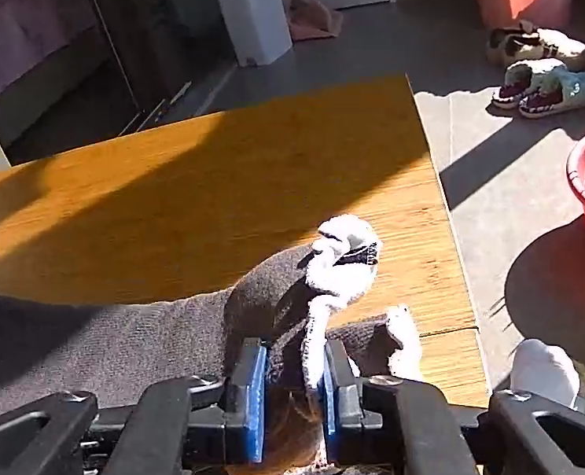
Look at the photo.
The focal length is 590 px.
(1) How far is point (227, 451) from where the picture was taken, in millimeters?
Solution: 90 millimeters
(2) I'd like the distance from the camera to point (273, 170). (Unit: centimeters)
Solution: 37.8 centimeters
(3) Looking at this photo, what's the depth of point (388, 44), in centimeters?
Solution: 198.1 centimeters
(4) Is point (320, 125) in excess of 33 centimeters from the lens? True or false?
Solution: True
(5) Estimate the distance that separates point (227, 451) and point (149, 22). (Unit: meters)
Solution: 1.876 meters
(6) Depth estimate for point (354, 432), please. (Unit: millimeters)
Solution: 93 millimeters
